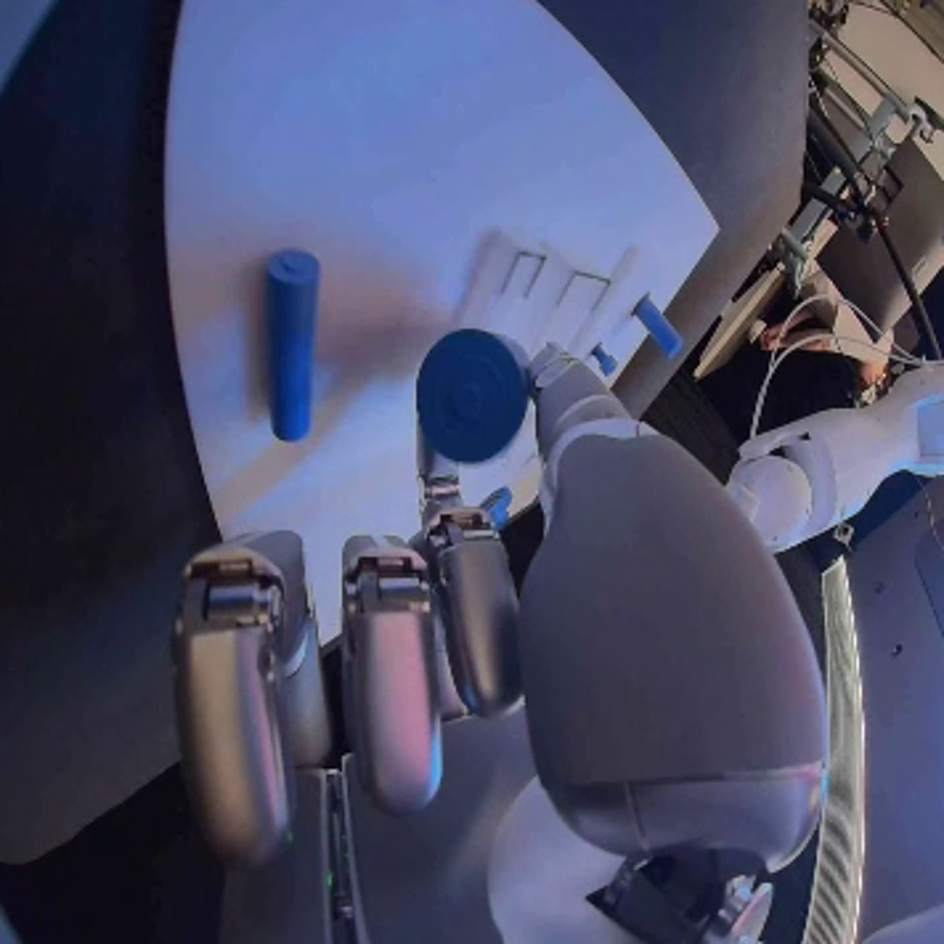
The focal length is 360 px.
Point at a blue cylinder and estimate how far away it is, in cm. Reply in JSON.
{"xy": [293, 274], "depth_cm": 7.1}
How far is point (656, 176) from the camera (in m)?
0.166
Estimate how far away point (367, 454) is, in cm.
16.9
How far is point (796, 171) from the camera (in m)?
0.326
